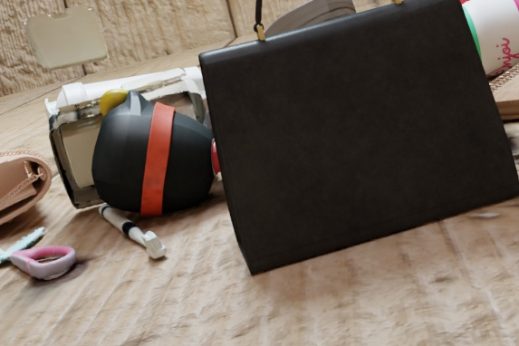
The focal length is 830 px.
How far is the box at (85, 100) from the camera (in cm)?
77.4
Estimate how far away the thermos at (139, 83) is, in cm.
117.0
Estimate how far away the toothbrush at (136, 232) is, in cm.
65.8
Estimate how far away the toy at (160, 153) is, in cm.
69.8
